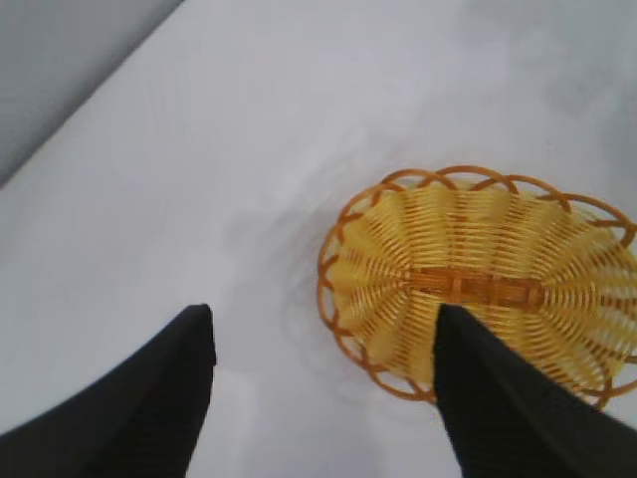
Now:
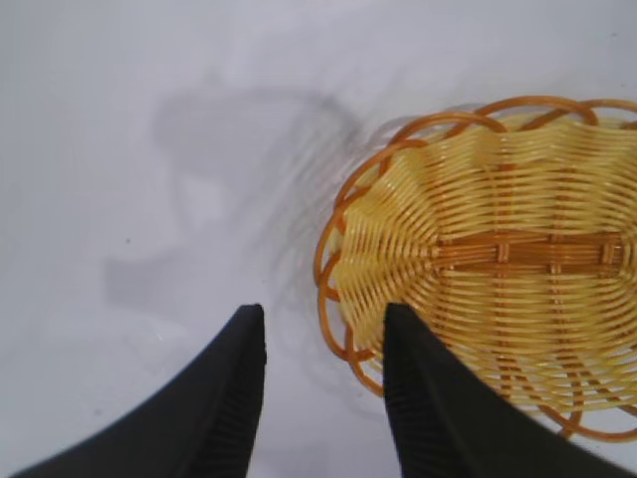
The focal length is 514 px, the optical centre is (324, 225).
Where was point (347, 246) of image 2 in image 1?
[344, 254]
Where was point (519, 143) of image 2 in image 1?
[468, 201]
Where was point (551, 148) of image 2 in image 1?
[492, 209]
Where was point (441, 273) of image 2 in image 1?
[410, 292]
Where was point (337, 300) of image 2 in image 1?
[332, 290]
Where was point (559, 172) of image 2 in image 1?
[499, 229]
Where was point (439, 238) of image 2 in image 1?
[411, 266]
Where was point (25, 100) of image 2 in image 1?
[143, 138]
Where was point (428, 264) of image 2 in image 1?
[401, 283]
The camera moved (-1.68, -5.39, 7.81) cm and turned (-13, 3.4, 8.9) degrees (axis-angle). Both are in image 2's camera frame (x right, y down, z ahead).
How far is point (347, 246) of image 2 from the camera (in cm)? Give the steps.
Match in image 1: (344, 254)
Lens distortion: small
Without the rotation = (344, 254) rotated by (13, -3.4, -8.9) degrees = (309, 136)
Parallax in y = 136 - 246 = -110 px
Pixels from centre = 136 - 225 = -89 px
Depth = (focal length · move down - pixels from centre · move ahead) / parallax = (514 · (-5.39) - (-89) · 7.81) / (-110) = (-2770.46 - (-695.09)) / (-110) = -2075.37 / (-110) = 18.9 cm
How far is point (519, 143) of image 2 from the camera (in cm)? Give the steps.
Match in image 1: (468, 201)
Lens distortion: small
Without the rotation = (468, 201) rotated by (13, -3.4, -8.9) degrees = (426, 62)
Parallax in x = 426 - 519 = -93 px
Pixels from centre = 426 - 324 = 102 px
Depth = (focal length · move right - pixels from centre · move ahead) / parallax = (514 · (-1.68) - 102 · 7.81) / (-93) = (-863.52 - 796.62) / (-93) = -1660.14 / (-93) = 17.9 cm
